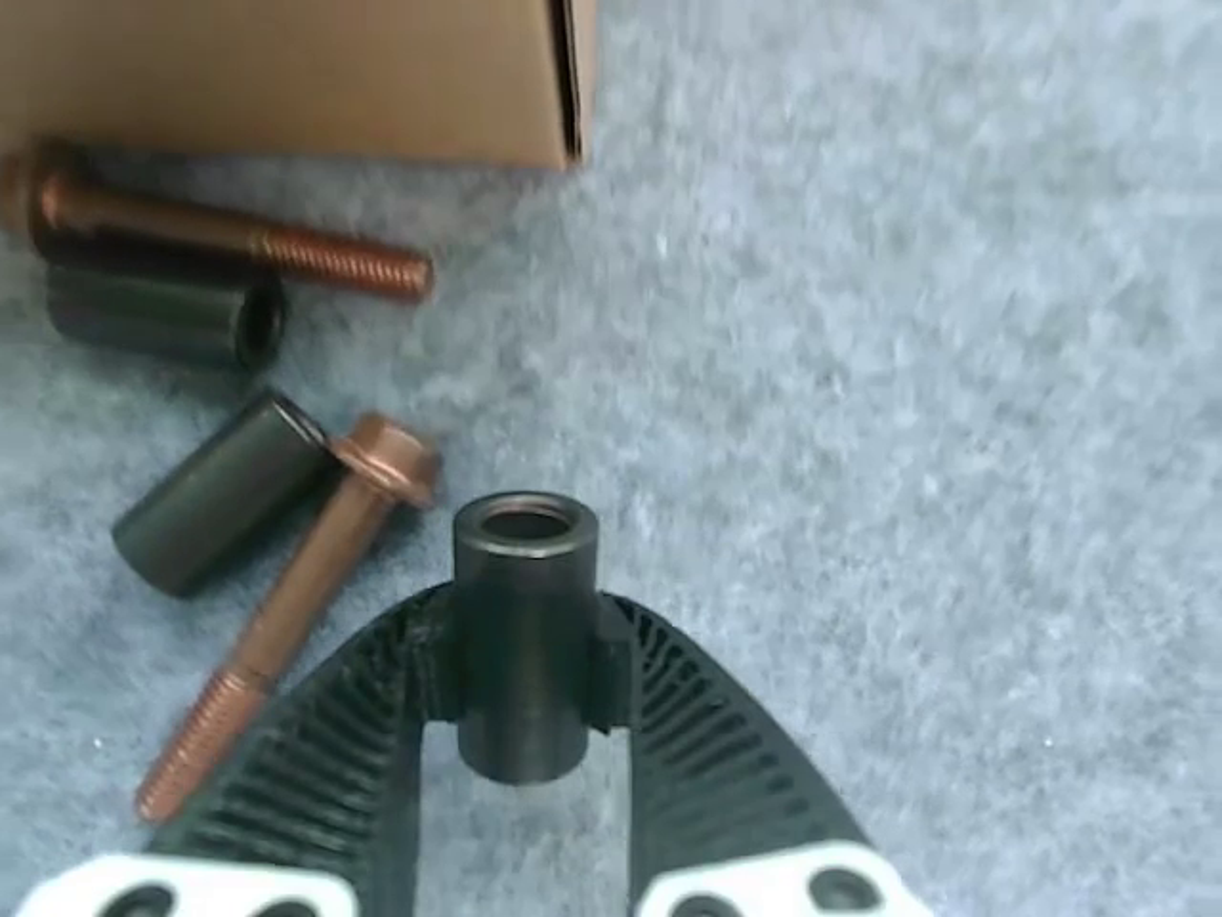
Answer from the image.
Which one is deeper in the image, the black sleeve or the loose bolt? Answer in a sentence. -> Looking at the loose bolt and the black sleeve, the one further back is the loose bolt.
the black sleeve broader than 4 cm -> Nope.
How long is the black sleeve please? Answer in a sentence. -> End to end, the black sleeve spans about 3.8 cm.
